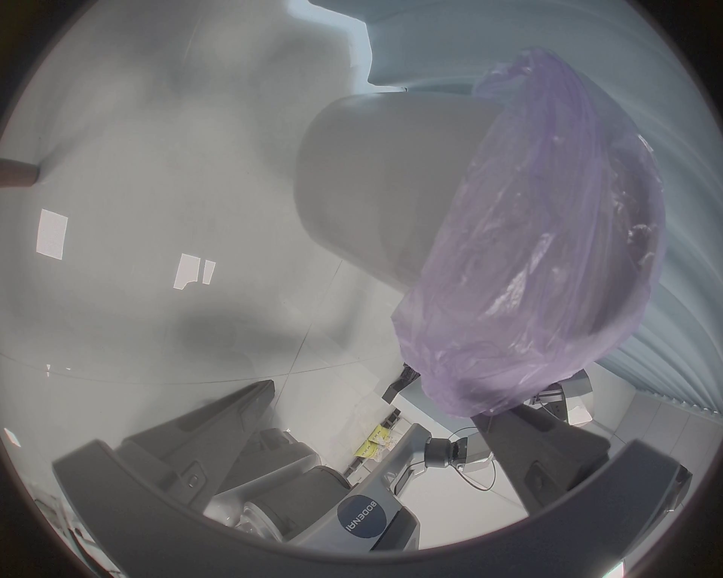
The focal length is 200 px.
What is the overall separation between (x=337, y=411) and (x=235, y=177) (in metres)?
1.077

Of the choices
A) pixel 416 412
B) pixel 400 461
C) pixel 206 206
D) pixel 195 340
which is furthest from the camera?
pixel 416 412

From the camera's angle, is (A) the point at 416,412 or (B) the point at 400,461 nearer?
(B) the point at 400,461

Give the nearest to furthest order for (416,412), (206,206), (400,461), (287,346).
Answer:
(206,206) < (400,461) < (287,346) < (416,412)

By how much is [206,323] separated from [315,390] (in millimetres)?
503

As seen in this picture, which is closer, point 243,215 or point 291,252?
point 243,215

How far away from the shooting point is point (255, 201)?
0.283 metres

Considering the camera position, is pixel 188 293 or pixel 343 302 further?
pixel 343 302

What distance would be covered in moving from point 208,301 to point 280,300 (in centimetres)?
15.1

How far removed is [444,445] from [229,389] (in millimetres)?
558

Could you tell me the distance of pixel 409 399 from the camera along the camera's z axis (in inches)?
56.23

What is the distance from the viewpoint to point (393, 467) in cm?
32.1

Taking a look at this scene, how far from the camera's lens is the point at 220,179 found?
226 mm

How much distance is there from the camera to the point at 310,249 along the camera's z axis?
16.40 inches

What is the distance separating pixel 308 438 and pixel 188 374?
813 mm

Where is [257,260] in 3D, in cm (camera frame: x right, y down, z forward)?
(-18.9, -5.3, 33.1)

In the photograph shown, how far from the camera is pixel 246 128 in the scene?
21.5cm

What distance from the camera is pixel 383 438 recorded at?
82.70 inches

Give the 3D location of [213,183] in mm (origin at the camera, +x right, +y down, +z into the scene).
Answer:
(-216, -155, 221)

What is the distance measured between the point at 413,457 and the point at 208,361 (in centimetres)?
52.0

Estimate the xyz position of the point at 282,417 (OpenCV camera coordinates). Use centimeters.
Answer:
(-27.6, 45.3, 58.7)

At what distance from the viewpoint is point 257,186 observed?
0.897 ft

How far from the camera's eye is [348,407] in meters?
1.019
